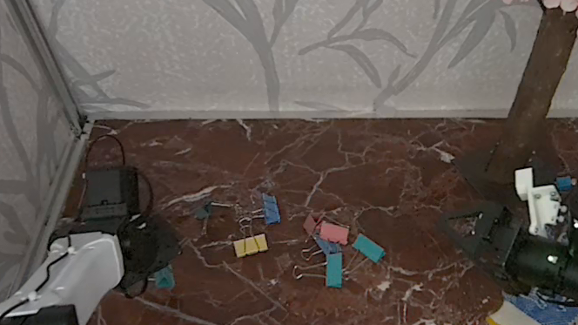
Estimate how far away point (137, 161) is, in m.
1.171
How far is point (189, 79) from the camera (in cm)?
121.8
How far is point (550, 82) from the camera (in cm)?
93.5
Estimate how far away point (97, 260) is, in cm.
62.3
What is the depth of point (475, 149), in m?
1.177
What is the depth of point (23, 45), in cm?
109.8
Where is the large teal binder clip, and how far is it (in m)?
(362, 243), 1.043 m
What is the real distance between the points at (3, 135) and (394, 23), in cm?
68.0
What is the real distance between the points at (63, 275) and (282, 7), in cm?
66.0
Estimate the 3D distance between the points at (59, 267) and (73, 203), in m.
0.569
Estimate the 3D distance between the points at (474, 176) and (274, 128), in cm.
38.6
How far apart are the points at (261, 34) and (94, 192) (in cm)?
49.3
